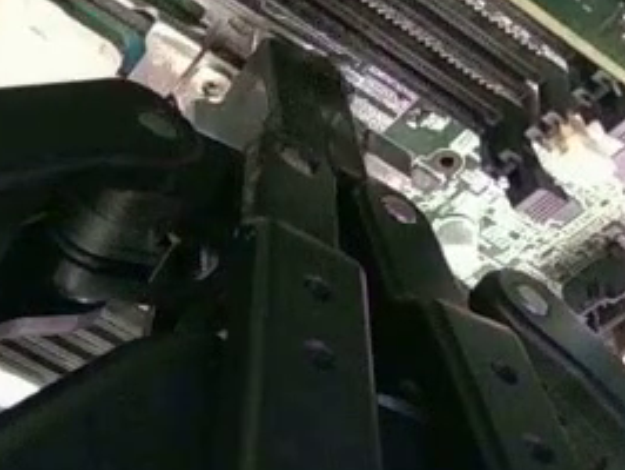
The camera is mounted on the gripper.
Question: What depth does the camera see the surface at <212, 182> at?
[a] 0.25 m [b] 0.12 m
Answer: [b] 0.12 m

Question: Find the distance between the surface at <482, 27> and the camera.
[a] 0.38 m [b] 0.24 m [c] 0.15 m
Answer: [c] 0.15 m

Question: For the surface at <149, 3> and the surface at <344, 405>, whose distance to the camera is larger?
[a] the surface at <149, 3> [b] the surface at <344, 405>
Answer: [a] the surface at <149, 3>

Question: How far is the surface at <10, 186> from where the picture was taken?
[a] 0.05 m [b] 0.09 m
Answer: [b] 0.09 m

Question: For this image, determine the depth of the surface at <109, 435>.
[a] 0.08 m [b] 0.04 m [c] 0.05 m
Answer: [a] 0.08 m

